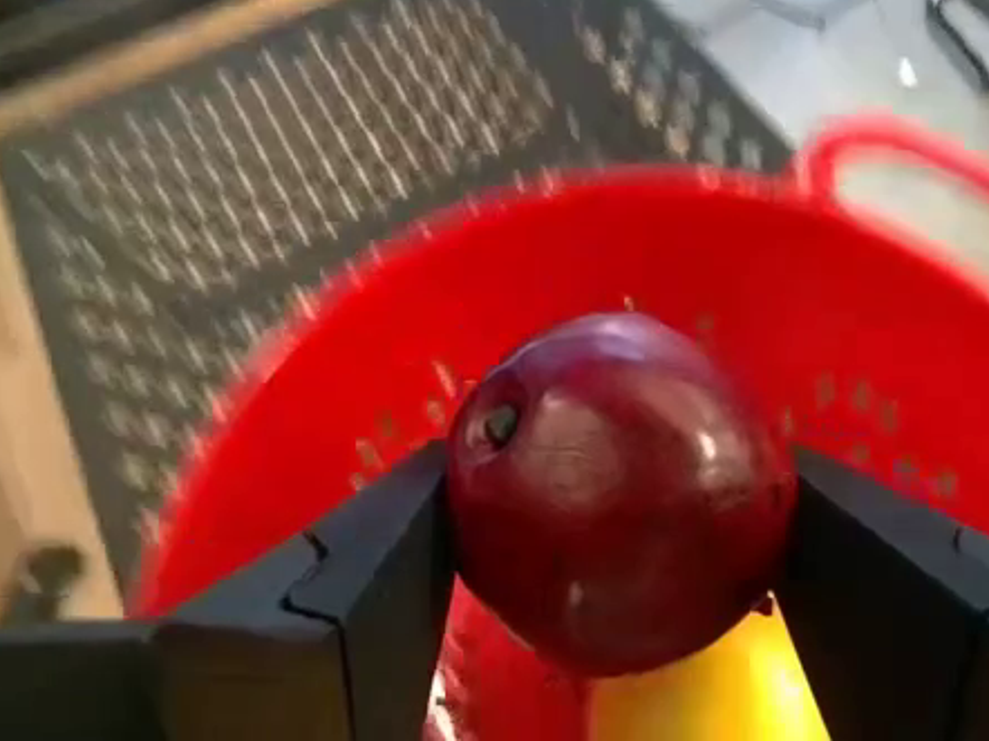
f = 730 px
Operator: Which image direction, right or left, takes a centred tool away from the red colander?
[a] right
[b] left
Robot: [b] left
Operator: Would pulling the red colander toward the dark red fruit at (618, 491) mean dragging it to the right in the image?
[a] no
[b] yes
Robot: [a] no
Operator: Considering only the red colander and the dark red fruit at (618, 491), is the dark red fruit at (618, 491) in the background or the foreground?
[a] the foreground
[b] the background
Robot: [a] the foreground
